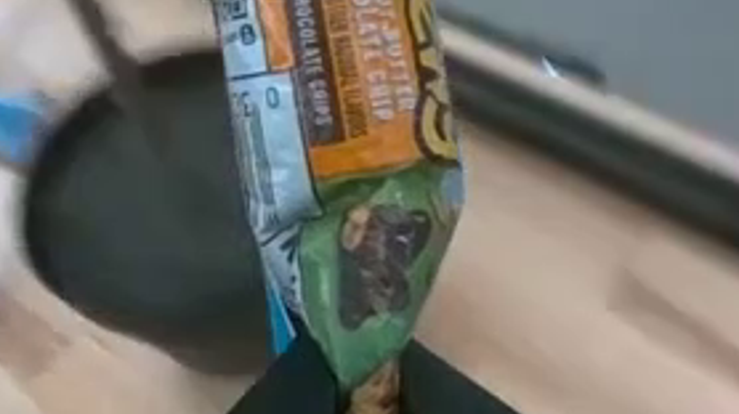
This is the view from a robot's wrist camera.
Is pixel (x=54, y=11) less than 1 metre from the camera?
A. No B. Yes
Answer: B. Yes
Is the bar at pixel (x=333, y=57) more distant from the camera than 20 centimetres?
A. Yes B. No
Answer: B. No
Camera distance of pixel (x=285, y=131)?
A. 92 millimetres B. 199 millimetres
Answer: A. 92 millimetres
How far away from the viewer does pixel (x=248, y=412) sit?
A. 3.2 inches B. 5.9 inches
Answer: A. 3.2 inches
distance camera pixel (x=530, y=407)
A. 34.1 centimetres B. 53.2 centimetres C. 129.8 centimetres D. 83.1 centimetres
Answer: A. 34.1 centimetres
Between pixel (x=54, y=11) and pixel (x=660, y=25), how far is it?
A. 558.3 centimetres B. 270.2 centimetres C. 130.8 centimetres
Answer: C. 130.8 centimetres
